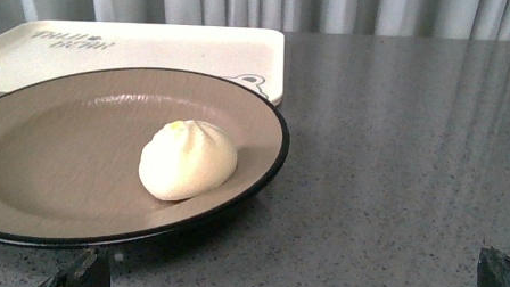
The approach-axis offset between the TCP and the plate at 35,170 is 18.1 centimetres.
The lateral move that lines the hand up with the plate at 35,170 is 15.0 centimetres to the left.
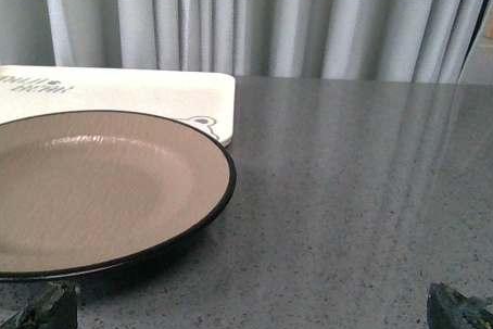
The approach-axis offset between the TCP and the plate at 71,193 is 20.8 centimetres.
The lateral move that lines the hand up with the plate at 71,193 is 11.2 centimetres to the left.
